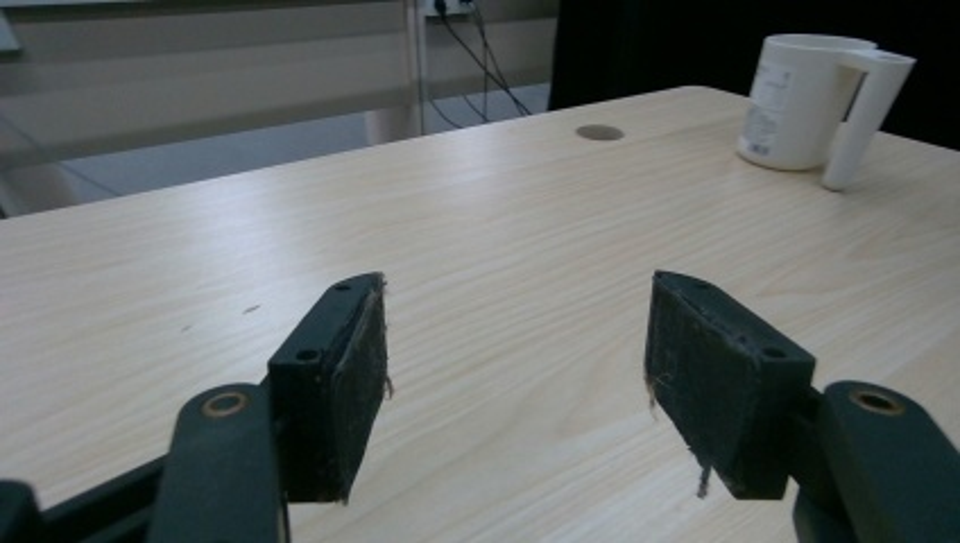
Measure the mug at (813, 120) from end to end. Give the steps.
True span ≈ 10.8 cm
Edge pixels: (797, 168), (843, 37)
Span in the image = √((843 - 797)² + (168 - 37)²) = 139 px
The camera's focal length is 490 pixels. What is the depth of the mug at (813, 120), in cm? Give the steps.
Distance = focal length · true span / span in the image = 490 · 10.8 / 139 = 38.1 cm
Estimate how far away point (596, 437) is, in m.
0.19
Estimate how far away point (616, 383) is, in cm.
21.6
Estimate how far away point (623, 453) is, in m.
0.19
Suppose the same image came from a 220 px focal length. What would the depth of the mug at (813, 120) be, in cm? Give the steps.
Distance = focal length · true span / span in the image = 220 · 10.8 / 139 = 17.1 cm
